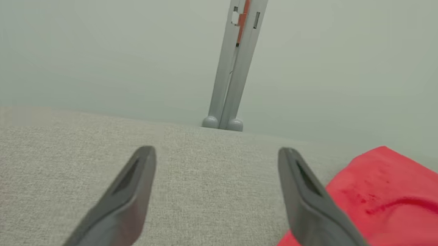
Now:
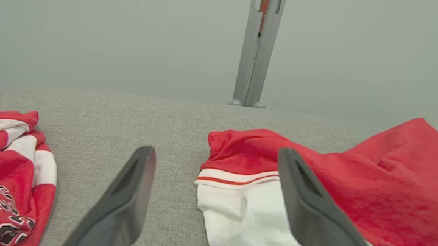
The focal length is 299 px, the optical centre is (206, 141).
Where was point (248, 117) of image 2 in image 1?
[221, 144]
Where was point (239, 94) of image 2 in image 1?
[215, 109]
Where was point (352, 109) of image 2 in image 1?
[330, 127]
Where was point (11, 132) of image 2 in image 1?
out of view
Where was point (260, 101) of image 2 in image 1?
[237, 118]
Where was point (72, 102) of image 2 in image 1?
[18, 126]
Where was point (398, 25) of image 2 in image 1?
[376, 43]
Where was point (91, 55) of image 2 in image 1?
[54, 66]
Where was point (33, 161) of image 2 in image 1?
out of view
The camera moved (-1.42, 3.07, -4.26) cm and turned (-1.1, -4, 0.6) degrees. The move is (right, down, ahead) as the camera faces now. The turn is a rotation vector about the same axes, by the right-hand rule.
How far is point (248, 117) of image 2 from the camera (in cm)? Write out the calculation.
Match in image 1: (221, 144)
Lens distortion: small
Without the rotation = (221, 144) rotated by (1.1, 4, -0.6) degrees = (242, 138)
Disparity in y = 138 − 117 = 21 px
Pixels from centre = 138 − 141 = -3 px
Depth = (focal length × move down − pixels from centre × move ahead) / disparity = (299 × 3.07 − (-3) × (-4.26)) / 21 = (917.93 − 12.78) / 21 = 905.15 / 21 = 43.1 cm
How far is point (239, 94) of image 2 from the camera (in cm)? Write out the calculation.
Match in image 1: (215, 109)
Lens distortion: small
Without the rotation = (215, 109) rotated by (1.1, 4, -0.6) degrees = (236, 103)
Disparity in y = 103 − 94 = 9 px, too small to triangulate
Depth ≈ 78.5 cm
